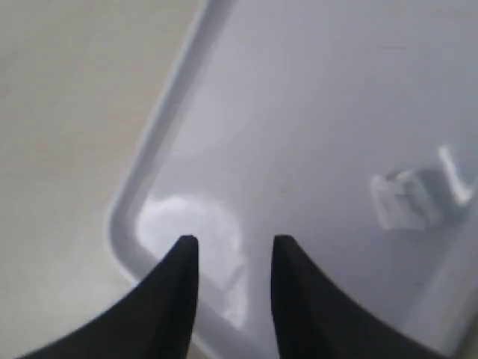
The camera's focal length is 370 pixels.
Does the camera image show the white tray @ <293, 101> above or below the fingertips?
Above.
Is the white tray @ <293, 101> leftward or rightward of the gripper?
Right.
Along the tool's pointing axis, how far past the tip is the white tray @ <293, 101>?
Around 9.7 centimetres.
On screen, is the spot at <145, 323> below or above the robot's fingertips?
Below.
